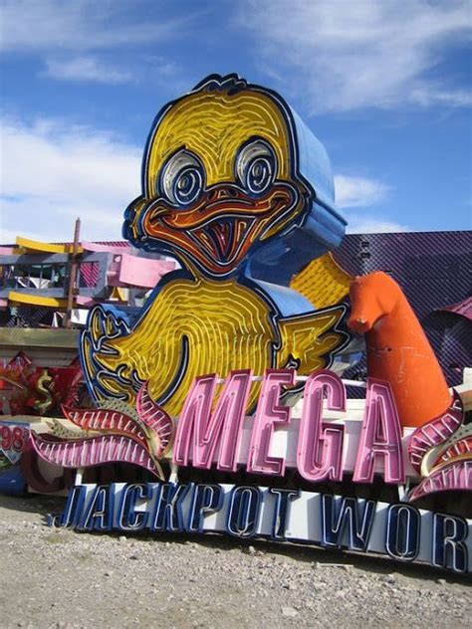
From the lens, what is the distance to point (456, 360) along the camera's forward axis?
14.9m

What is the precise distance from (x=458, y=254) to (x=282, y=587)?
34.3ft

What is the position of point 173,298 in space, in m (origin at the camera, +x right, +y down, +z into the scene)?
(-0.82, -0.22, 9.61)

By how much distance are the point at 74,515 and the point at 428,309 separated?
9.26 meters

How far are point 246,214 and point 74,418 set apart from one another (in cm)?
333

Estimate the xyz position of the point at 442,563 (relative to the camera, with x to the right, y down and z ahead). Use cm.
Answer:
(195, 236, 688)

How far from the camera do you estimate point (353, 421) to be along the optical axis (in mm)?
7754

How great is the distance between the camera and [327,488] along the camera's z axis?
8273 mm

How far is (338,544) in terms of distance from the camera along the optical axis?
7.32 m

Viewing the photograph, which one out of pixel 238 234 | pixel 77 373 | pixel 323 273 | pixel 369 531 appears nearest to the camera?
pixel 369 531

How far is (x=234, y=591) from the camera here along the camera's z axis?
21.0 ft

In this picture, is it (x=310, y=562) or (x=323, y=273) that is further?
(x=323, y=273)

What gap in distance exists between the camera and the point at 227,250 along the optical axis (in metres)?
9.27

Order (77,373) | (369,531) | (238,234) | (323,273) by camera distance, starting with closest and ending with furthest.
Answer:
1. (369,531)
2. (238,234)
3. (77,373)
4. (323,273)

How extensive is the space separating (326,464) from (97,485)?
115 inches

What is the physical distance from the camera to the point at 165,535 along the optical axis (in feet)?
27.9

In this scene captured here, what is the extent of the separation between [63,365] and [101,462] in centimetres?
602

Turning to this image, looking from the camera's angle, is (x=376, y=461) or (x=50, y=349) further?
(x=50, y=349)

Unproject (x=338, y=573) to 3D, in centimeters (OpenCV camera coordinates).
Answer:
(98, 249, 698)

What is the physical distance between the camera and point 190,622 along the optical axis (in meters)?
5.57

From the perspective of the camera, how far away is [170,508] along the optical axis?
8.19 metres

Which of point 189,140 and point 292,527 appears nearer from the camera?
point 292,527

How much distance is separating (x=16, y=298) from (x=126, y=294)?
372 cm
